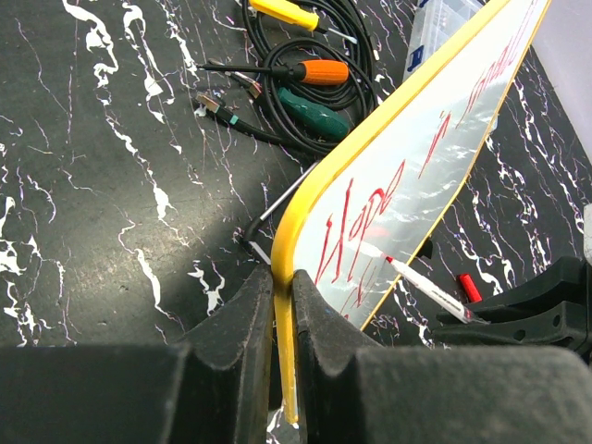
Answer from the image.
distance from camera to the point at (376, 215)	20 centimetres
the point at (300, 63) camera depth	42 centimetres
farther one between the point at (130, 313) and the point at (323, 255)	the point at (130, 313)
distance the point at (60, 341) to the point at (389, 276)	26 centimetres
lens-to-point at (60, 341) distance	29 centimetres
which nearer the point at (322, 331) or the point at (389, 276)	the point at (322, 331)
